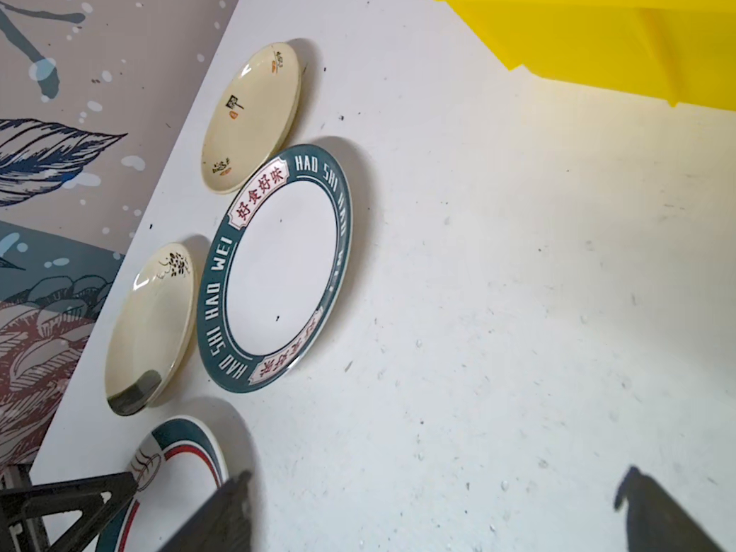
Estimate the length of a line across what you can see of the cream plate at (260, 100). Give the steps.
Physical size ≈ 15.1 cm
Edge pixels: (224, 193), (281, 43)
Apparent size = √((281 − 224)² + (193 − 43)²) = 160 px
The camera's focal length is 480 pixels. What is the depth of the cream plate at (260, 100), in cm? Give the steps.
Depth = focal length × physical size ÷ apparent size = 480 × 15.1 ÷ 160 = 45.3 cm
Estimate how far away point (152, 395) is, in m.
0.41
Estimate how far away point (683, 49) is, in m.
0.18
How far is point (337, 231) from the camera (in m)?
0.35
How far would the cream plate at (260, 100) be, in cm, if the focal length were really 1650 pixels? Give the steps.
Depth = focal length × physical size ÷ apparent size = 1650 × 15.1 ÷ 160 = 155.7 cm
